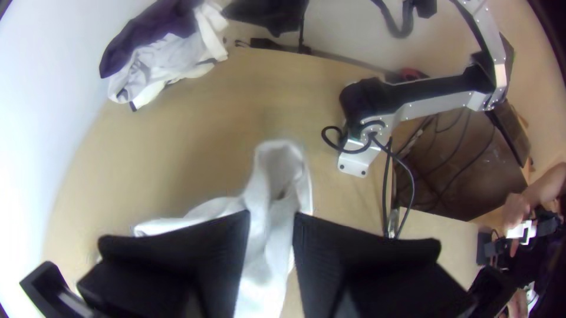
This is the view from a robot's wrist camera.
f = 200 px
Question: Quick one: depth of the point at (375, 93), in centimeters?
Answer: Looks like 22.4 cm.

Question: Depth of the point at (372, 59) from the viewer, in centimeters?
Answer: Maybe 121.7 cm.

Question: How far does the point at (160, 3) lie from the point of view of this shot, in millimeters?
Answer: Roughly 279 mm.

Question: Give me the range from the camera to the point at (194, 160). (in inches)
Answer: I'd estimate 13.7 in.

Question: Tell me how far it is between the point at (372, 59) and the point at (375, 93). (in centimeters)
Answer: Looks like 135.8 cm.

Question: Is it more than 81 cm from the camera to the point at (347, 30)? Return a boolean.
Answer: true

